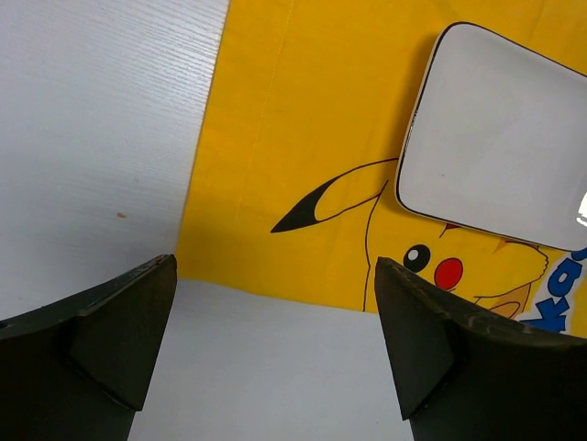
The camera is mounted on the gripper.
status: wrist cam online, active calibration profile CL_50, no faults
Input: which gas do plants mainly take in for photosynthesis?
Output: Plants mainly take in carbon dioxide for photosynthesis.
Input: Please determine how far apart the yellow Pikachu placemat at (293, 138) and the white rectangular plate at (499, 138) are. [centimeters] No need to be exact. Don't use digits.
Output: Nineteen centimetres.
Input: How far is the point at (83, 401) located from the spot at (92, 138), in centimeters? No need to be exact. Don't use digits.
Output: Twenty-two centimetres.
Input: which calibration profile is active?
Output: The active calibration profile is CL_50.
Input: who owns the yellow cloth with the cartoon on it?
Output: Can't tell who owns it from the photo.
Input: From this vantage point, how far off is the point at (574, 178), in centimeters? No need to be exact. Don't use digits.
Output: Thirty-five centimetres.
Input: Guess how far the spot at (92, 138) is from the lens. [centimeters] No need to be exact. Don't use digits.
Output: Twenty-six centimetres.
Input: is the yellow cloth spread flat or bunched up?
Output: spread flat
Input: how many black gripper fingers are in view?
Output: There are two black gripper fingers in view.
